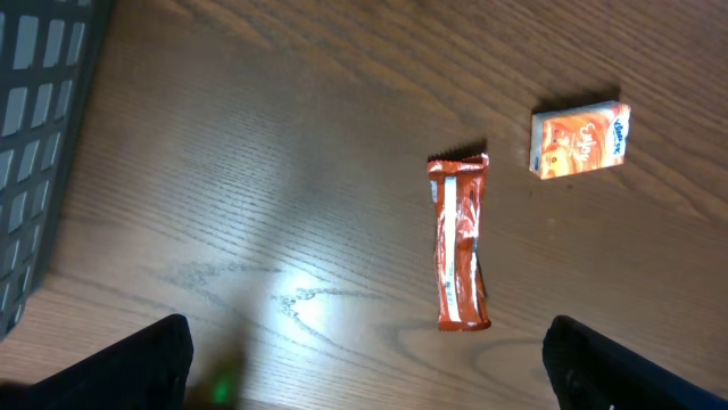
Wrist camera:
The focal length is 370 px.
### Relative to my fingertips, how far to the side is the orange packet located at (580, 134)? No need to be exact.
Right by 173 mm

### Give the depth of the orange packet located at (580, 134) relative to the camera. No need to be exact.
Approximately 296 mm

